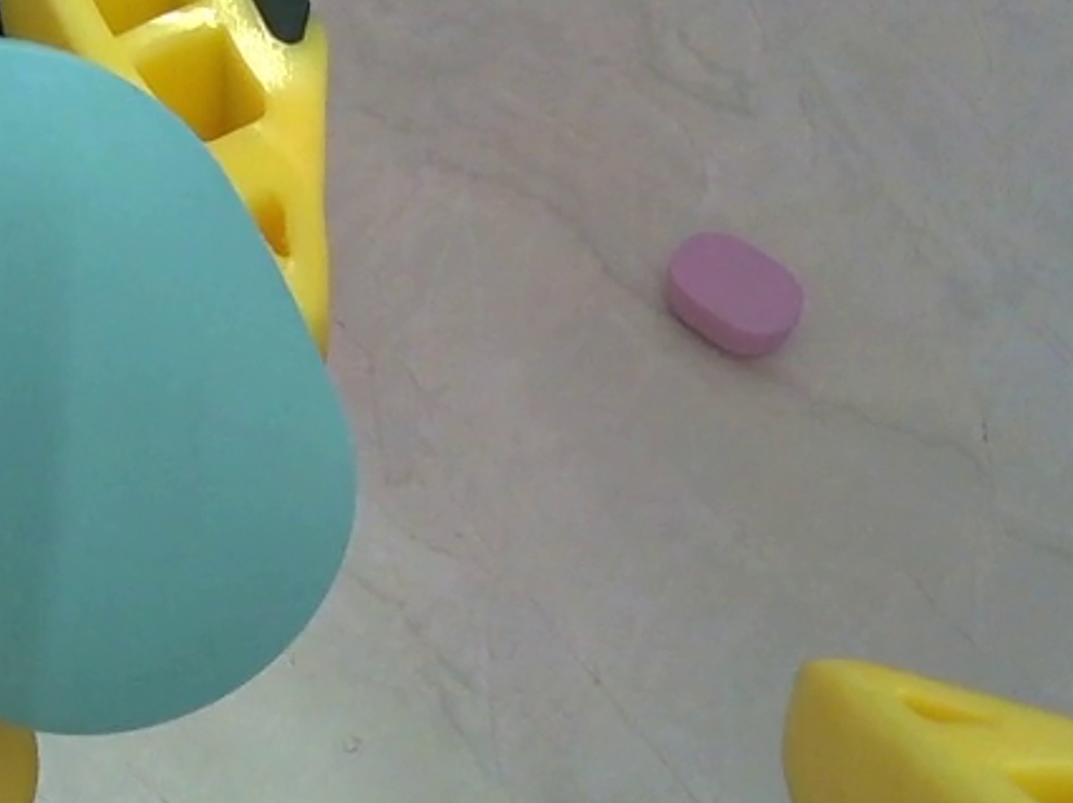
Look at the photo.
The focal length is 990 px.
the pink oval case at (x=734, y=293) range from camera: 41.9 cm
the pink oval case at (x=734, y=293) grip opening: 5.8 cm
